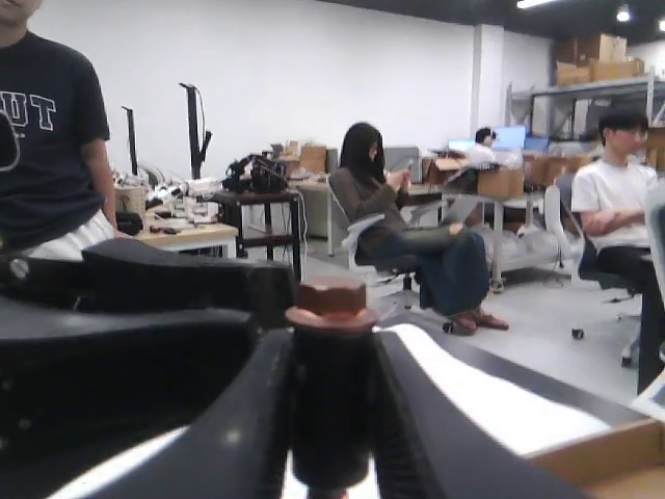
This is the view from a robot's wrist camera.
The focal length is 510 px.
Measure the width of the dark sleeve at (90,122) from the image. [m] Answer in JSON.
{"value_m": 0.078}
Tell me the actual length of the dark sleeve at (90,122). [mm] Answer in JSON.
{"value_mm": 216}
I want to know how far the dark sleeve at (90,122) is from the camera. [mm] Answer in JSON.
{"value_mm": 1421}
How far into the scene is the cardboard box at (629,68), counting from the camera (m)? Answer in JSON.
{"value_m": 4.284}
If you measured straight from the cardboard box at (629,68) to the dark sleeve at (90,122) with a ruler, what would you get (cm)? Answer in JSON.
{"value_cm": 437.5}
